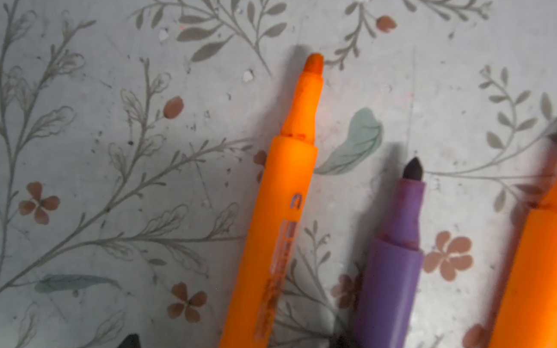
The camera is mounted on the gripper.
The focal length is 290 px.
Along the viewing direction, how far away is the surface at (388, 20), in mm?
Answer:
It's 104 millimetres away.
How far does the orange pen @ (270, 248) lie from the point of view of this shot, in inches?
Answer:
The orange pen @ (270, 248) sits about 3.6 inches away.
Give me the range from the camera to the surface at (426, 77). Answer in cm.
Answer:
It's 10.6 centimetres away.
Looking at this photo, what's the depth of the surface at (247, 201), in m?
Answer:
Somewhere near 0.100 metres.
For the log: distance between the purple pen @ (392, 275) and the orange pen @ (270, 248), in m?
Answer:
roughly 0.038 metres
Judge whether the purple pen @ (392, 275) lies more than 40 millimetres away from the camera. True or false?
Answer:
true
